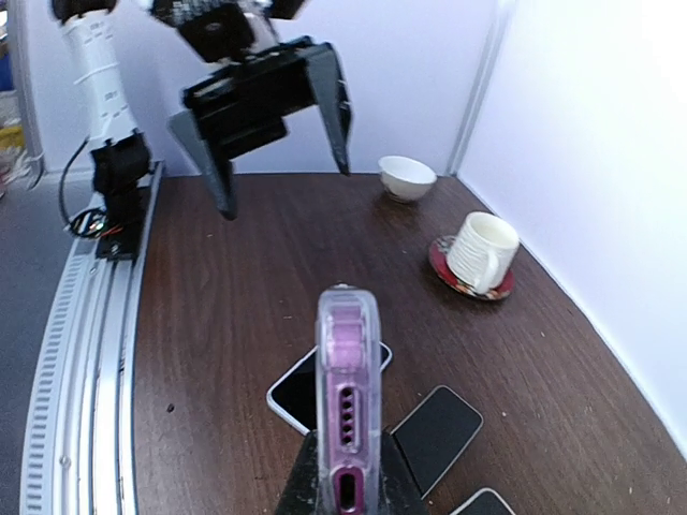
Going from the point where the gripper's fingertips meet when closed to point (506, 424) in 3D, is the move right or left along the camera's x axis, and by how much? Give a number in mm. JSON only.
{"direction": "right", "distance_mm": 187}

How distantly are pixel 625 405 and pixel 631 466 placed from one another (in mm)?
108

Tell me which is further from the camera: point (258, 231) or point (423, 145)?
point (423, 145)

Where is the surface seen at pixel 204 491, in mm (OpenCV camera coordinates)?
(-132, 216, 267)

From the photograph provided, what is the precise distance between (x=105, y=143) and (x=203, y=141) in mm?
314

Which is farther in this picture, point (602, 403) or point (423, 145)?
point (423, 145)

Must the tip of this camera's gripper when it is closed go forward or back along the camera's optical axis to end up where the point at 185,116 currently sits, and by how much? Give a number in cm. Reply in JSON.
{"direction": "forward", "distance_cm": 11.9}

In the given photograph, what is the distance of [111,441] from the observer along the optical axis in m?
0.28

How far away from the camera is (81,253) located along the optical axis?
0.45m

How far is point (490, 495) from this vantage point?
0.30 meters

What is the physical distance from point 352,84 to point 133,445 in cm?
73.5

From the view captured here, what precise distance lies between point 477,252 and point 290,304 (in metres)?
0.28

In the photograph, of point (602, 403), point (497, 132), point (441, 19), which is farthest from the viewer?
point (497, 132)

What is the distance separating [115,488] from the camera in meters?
0.24

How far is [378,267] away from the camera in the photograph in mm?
560

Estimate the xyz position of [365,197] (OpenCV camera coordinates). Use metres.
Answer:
(0.033, -0.113, 0.719)

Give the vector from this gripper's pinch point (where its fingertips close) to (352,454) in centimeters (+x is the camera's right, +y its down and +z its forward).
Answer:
(-0.1, -2.0, -3.5)

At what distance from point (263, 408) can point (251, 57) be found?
323 millimetres

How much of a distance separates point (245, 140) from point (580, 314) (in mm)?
617

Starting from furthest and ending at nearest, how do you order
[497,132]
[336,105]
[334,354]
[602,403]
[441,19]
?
[497,132]
[441,19]
[602,403]
[336,105]
[334,354]

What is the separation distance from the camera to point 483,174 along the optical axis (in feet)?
2.78

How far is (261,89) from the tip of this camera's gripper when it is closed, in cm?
21.9

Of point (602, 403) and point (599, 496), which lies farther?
point (602, 403)

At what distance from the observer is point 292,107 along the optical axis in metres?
0.25

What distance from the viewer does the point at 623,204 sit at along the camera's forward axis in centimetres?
50.7

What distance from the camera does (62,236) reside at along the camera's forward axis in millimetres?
464

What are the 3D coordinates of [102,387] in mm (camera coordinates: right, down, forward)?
(-266, 144, 315)
